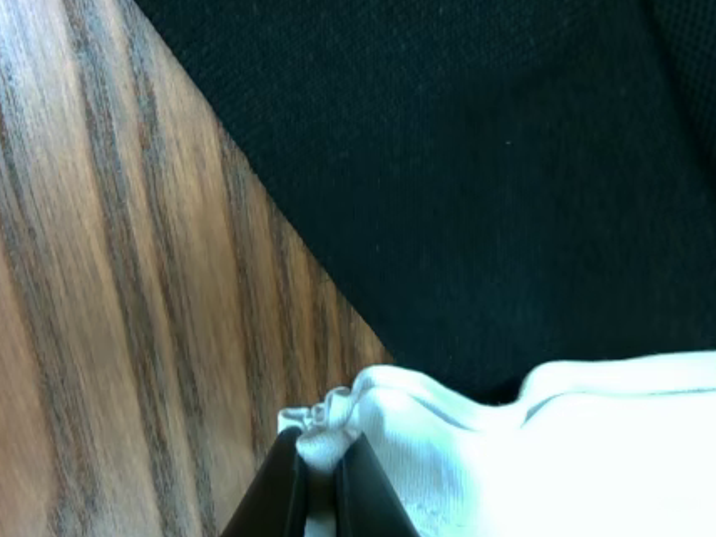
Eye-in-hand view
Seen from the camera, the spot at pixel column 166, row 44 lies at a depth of eight centimetres.
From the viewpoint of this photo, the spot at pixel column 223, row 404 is ten centimetres away.
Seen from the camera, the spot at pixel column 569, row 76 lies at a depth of eight centimetres.
